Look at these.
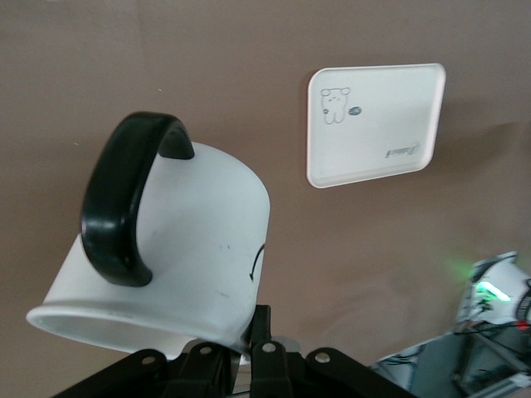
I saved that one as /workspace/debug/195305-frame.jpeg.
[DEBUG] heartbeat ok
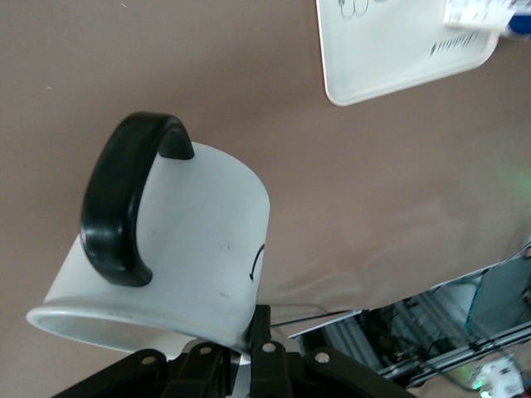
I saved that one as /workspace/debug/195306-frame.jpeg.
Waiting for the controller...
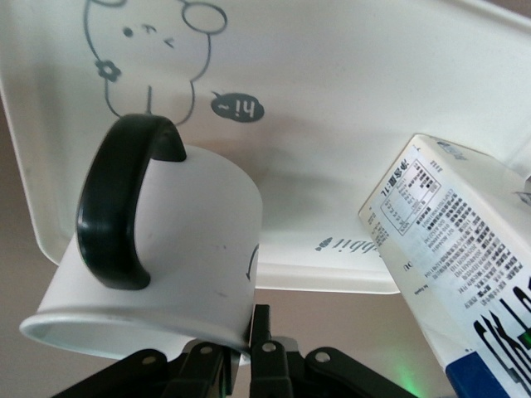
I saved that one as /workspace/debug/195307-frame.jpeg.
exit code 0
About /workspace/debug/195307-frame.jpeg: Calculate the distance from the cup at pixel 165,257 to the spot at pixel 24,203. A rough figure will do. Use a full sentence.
The cup at pixel 165,257 and the spot at pixel 24,203 are 14 centimeters apart.
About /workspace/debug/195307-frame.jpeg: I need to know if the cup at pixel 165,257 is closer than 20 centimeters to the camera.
yes
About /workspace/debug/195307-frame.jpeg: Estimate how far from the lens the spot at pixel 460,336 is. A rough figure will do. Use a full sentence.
Along the camera's viewing axis, the spot at pixel 460,336 is 15 centimeters out.
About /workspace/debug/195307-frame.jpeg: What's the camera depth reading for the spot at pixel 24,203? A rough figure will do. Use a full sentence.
Seen from the camera, the spot at pixel 24,203 lies at a depth of 19 centimeters.
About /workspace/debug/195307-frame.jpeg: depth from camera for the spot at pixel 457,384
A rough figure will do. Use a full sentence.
The distance between the lens and the spot at pixel 457,384 is 15 centimeters.
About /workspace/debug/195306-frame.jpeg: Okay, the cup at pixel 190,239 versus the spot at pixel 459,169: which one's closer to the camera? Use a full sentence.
The nearer to the camera, of the cup at pixel 190,239 and the spot at pixel 459,169, is the cup at pixel 190,239.
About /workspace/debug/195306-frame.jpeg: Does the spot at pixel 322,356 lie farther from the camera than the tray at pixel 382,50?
no
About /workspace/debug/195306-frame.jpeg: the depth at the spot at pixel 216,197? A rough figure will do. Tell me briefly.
The depth of the spot at pixel 216,197 is 14 centimeters.
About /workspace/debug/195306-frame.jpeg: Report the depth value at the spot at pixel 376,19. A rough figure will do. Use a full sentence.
The camera sees the spot at pixel 376,19 at a depth of 47 centimeters.
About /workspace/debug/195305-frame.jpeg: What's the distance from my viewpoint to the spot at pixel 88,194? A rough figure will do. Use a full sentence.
The z-distance from the camera to the spot at pixel 88,194 is 9 centimeters.
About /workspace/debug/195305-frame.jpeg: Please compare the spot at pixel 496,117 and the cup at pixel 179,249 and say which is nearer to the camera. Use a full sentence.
Looking at the spot at pixel 496,117 and the cup at pixel 179,249, the camera sits closer to the cup at pixel 179,249.
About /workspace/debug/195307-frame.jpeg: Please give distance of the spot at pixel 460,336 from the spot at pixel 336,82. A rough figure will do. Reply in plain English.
Straight-line distance, the spot at pixel 460,336 to the spot at pixel 336,82: 14 centimeters.
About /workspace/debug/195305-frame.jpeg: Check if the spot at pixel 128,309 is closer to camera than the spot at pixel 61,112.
yes
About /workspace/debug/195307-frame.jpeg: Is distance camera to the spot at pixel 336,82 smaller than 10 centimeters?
no
